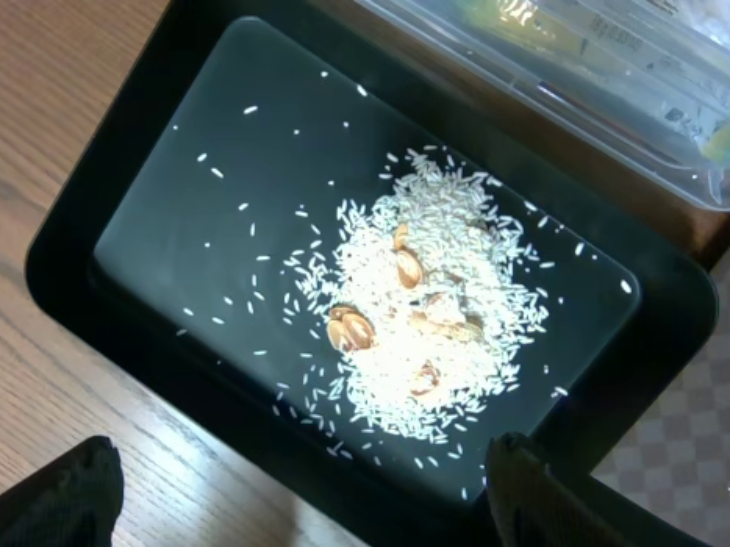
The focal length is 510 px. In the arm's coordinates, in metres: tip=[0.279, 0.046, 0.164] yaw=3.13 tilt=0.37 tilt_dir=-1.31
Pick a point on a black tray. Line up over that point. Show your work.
Black tray: at (124, 266)
Where the gripper would land: (331, 315)
Gap right in the image: about -0.115 m
Gap up in the image: about 0.024 m
Image right, in the arm's axes = (cos(yaw), sin(yaw)) = (cos(3.13), sin(3.13)) = (-1.000, 0.012)
Image up, in the arm's axes = (-sin(yaw), cos(yaw)) = (-0.012, -1.000)
Move = gap right * image right + gap up * image up = -0.115 * (-1.000, 0.012) + 0.024 * (-0.012, -1.000) = (0.115, -0.025) m
Target = tip + move = (0.279, 0.046) + (0.115, -0.025) = (0.394, 0.021) m
Length of the move = sqrt(0.115^2 + (-0.025)^2) = 0.118 m
Lined up already (within 0.02 m)? 0.118 >= 0.02, so no
